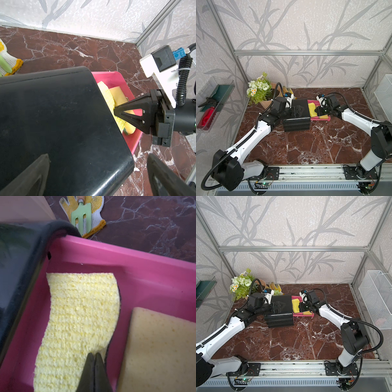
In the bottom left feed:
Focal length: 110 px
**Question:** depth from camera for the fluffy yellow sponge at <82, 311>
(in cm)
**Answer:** ~9.9 centimeters

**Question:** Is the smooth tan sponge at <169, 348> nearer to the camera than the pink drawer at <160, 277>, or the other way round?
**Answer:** the smooth tan sponge

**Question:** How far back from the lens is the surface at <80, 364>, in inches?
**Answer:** ~3.5 inches

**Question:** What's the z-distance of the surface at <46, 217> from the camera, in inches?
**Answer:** ~11.6 inches

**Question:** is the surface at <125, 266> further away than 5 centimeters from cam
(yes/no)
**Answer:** yes

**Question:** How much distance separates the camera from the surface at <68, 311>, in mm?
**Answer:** ~101 millimeters

